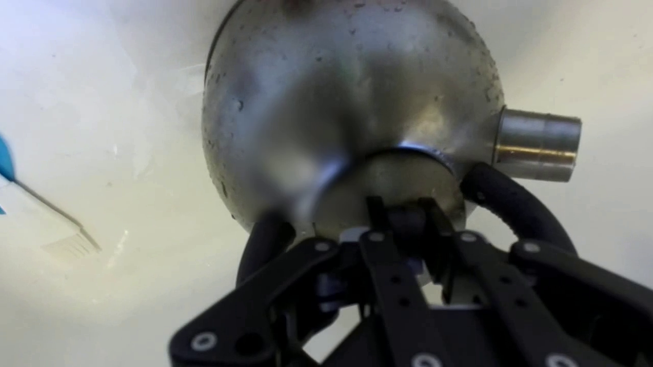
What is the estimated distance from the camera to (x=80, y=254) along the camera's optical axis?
0.34m

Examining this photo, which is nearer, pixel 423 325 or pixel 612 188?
pixel 423 325

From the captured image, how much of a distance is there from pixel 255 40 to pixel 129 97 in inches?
5.86

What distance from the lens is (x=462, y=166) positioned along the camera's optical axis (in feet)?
0.53

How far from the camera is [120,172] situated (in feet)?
0.97

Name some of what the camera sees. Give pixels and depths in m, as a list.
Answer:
- lid [394, 175]: 0.150 m
- black handle [517, 209]: 0.149 m
- steel kettle [353, 91]: 0.147 m

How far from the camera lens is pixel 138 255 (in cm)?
35.3

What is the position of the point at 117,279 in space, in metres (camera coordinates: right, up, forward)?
(-0.201, -0.093, 0.364)

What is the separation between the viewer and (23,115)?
10.10 inches

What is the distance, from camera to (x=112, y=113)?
266 millimetres

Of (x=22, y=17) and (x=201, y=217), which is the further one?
(x=201, y=217)

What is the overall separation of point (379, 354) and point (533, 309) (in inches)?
1.46

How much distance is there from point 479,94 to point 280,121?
0.08 meters

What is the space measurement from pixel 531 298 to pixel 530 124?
3.98 inches

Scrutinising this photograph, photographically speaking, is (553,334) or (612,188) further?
(612,188)

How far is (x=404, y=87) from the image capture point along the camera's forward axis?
147 mm

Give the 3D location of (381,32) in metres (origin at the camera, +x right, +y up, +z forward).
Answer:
(0.021, 0.059, 0.146)

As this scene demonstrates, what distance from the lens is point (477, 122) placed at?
15.9 cm
